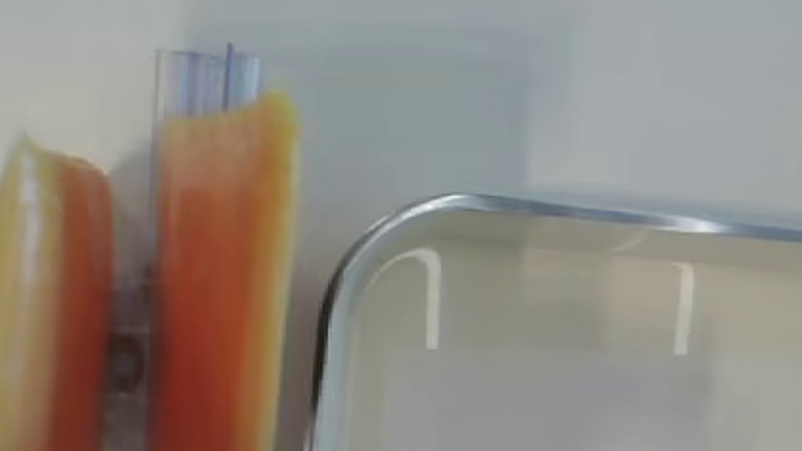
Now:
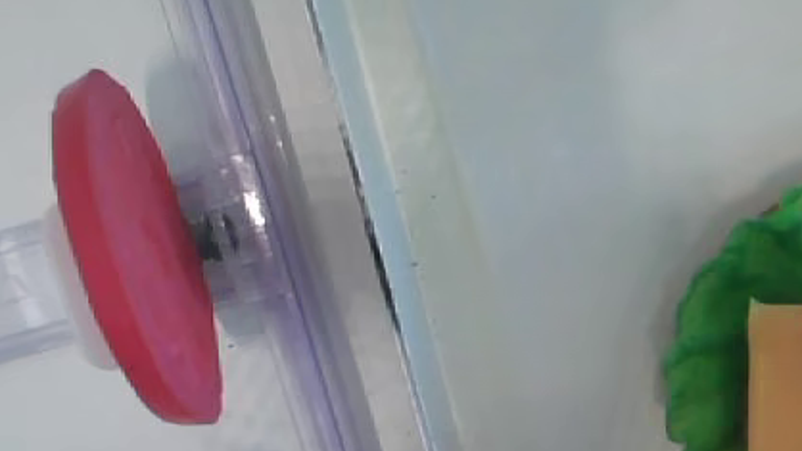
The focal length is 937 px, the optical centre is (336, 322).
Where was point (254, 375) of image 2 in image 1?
out of view
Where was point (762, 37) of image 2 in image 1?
out of view
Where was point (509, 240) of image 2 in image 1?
out of view
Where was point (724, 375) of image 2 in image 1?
out of view
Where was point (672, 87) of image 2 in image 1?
out of view
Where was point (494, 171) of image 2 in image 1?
out of view
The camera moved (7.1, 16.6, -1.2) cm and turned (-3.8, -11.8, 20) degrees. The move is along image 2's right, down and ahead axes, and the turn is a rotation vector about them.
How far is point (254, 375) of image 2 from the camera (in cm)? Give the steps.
Same point in image 1: out of view, so can't triangulate
Depth by eye ≈ 26.6 cm
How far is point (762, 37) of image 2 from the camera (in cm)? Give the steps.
Same point in image 1: out of view, so can't triangulate
Depth by eye ≈ 24.4 cm
